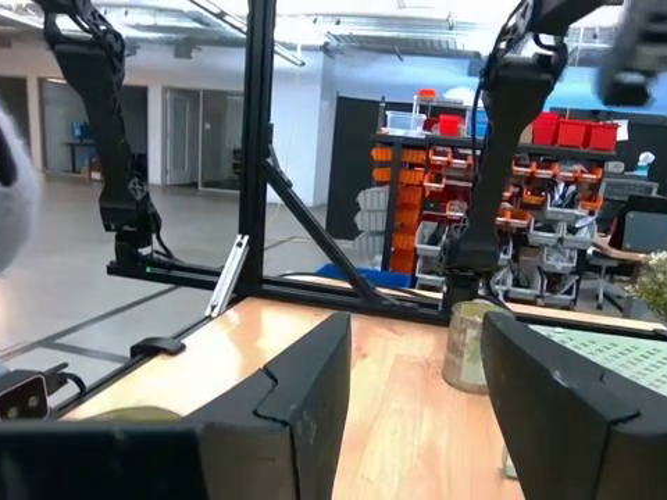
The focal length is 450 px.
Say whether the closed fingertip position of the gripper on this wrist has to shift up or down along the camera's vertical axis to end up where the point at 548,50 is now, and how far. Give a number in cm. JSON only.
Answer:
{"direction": "up", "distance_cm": 25.5}

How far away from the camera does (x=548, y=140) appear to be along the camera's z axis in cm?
214.2

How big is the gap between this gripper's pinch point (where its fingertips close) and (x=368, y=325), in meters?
0.62

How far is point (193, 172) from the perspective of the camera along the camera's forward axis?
17.267 feet

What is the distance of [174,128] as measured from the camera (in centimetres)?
519.0

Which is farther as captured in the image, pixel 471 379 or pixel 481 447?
pixel 471 379

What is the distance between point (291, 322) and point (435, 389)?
0.27 meters

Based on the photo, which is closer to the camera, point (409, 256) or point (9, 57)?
point (409, 256)

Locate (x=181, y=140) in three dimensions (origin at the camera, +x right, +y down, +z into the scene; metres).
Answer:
(-1.701, -1.229, 5.212)

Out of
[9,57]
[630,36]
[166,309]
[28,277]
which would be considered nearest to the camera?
[630,36]

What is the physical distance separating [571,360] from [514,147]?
57.8 centimetres

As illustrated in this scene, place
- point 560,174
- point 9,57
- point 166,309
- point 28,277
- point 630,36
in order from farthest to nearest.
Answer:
point 9,57, point 28,277, point 166,309, point 560,174, point 630,36

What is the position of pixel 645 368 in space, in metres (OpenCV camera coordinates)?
(0.222, 0.085, 0.300)

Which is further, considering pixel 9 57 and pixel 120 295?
pixel 9 57

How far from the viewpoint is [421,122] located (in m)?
2.98

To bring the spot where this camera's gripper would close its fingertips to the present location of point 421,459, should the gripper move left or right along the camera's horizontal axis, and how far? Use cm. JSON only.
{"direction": "right", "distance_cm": 6.2}

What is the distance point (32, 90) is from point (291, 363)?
20.202 ft

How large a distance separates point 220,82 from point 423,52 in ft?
7.37

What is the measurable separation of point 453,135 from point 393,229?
702mm

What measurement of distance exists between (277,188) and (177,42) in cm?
509.5

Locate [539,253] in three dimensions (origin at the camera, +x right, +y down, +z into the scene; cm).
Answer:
(108.2, 1.8, 227.3)

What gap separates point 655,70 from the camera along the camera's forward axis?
20.3 cm

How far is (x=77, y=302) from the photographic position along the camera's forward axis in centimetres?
323.0

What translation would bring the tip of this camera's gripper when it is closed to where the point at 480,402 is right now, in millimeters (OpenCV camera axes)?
(152, 159, 403)

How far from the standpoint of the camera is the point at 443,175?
104.28 inches

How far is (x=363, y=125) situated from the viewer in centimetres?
408.4

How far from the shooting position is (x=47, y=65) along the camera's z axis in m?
5.01
